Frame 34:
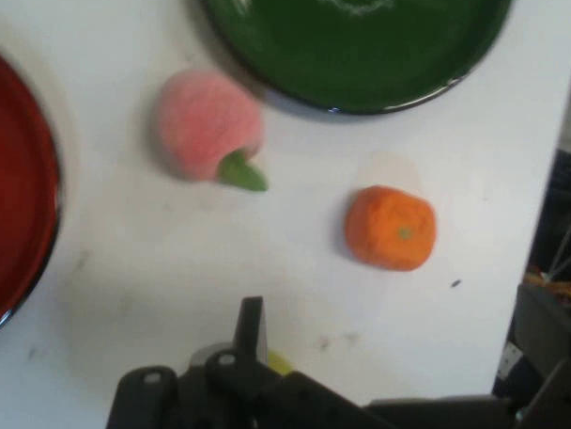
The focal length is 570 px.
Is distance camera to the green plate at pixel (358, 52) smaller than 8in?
no
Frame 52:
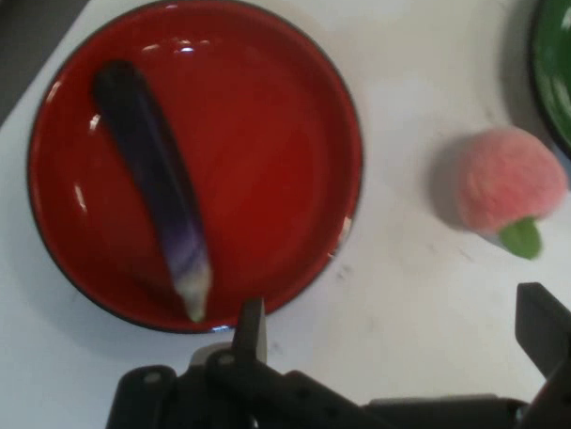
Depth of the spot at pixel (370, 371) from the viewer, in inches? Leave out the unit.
16.3
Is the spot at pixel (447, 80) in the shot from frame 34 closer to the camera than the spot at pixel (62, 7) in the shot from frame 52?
yes
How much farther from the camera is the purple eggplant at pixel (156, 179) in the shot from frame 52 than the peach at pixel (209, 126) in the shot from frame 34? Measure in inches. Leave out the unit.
2.2
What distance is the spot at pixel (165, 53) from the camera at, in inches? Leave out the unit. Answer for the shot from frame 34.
16.0
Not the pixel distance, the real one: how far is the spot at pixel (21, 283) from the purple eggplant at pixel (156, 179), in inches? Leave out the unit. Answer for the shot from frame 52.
5.5
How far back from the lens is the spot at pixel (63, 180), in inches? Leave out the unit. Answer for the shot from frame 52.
16.9
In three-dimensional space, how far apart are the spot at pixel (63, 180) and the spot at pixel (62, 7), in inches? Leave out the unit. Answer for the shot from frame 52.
7.4
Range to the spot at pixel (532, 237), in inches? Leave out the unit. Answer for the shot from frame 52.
15.5
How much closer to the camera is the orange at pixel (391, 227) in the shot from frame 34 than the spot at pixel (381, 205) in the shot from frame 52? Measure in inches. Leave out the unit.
2.7
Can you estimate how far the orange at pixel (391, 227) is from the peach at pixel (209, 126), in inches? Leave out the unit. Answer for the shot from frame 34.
5.1
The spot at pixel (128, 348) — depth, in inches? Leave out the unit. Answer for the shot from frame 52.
16.8
